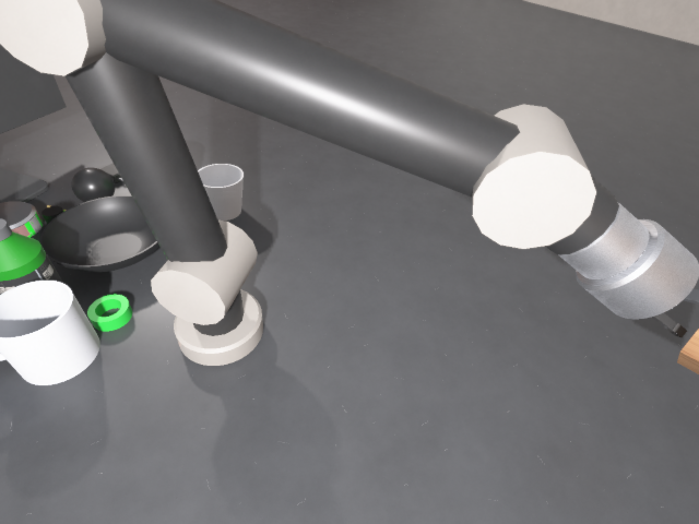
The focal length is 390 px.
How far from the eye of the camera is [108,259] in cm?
62.0

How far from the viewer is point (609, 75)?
65.00 inches

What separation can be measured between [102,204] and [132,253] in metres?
0.117

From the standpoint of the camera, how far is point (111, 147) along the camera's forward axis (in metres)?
0.332

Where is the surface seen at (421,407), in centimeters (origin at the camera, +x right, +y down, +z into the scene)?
(8.8, 17.9, 48.0)

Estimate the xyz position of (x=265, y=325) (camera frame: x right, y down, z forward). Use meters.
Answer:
(-0.118, 0.090, 0.553)

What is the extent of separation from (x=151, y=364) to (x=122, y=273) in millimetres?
186

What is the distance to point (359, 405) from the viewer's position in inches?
18.73

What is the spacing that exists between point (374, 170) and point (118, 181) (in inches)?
21.07

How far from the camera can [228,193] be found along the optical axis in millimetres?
679

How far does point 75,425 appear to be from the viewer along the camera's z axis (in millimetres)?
433

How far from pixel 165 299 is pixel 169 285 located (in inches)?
1.13

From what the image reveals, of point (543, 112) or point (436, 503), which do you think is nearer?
point (543, 112)

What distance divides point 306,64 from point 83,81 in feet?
0.563

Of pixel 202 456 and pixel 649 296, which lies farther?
pixel 202 456

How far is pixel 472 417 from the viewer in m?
0.475

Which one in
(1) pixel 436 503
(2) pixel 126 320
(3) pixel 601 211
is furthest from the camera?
(2) pixel 126 320

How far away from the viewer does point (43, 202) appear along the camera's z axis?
0.720m

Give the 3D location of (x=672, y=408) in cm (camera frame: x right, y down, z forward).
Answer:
(41.8, 19.0, 50.6)

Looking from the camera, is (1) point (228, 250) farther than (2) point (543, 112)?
Yes

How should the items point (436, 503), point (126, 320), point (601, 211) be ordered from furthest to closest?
point (126, 320), point (436, 503), point (601, 211)

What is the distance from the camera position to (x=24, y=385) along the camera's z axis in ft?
1.513

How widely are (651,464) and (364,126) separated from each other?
1.645ft
